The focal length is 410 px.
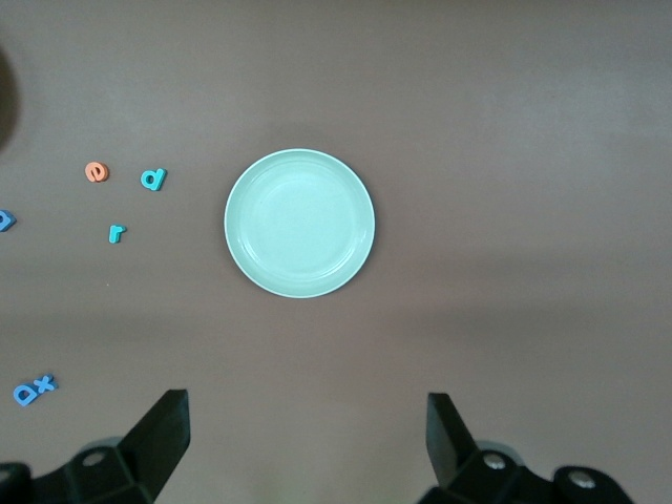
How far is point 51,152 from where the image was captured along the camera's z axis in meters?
0.539

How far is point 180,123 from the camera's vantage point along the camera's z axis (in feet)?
1.755

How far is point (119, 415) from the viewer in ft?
2.014

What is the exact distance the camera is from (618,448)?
0.630 m

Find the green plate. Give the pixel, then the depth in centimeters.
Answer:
[298, 222], 55.9 centimeters

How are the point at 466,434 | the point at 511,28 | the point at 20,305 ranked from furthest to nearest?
the point at 20,305 > the point at 511,28 > the point at 466,434

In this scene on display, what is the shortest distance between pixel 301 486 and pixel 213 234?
0.420m

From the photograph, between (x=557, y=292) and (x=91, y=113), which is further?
(x=557, y=292)

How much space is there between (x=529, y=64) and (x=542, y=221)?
0.209m

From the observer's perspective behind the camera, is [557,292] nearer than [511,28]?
No

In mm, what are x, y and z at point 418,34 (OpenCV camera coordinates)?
(103, -282, 518)

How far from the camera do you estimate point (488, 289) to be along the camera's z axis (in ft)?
1.913

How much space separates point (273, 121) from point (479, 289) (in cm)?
37.0

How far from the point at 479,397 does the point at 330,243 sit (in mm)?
328

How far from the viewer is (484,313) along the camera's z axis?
23.22 inches

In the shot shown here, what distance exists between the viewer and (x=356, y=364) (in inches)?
23.72

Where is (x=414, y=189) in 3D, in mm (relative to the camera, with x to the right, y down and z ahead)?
(103, -88, 557)

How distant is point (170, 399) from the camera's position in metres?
0.138
